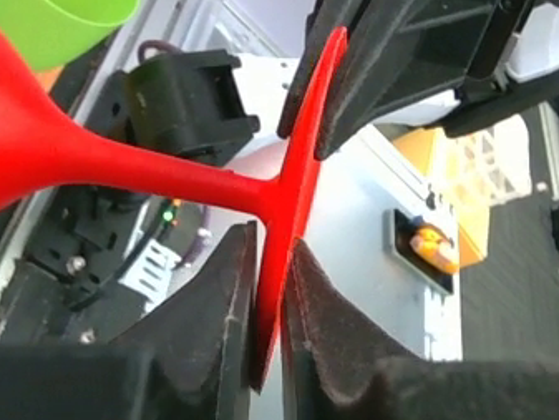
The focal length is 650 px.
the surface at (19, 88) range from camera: 13.3 cm
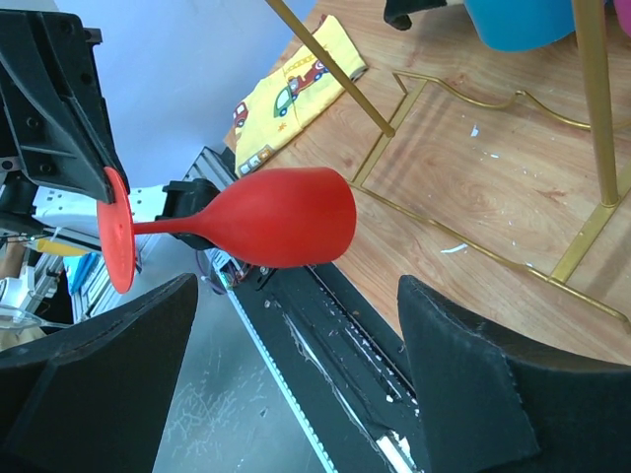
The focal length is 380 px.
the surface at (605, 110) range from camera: 20.2 cm
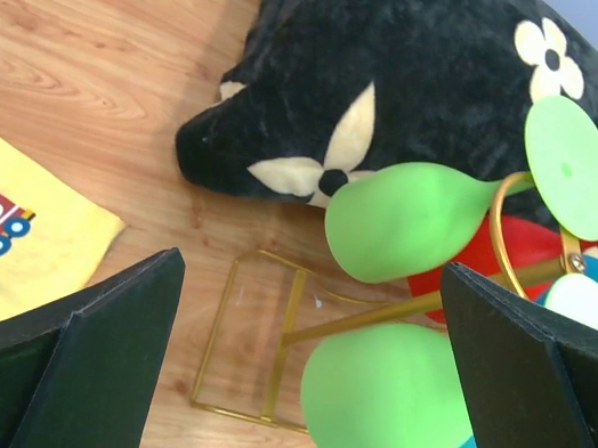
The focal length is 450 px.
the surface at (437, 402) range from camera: 21.9 cm
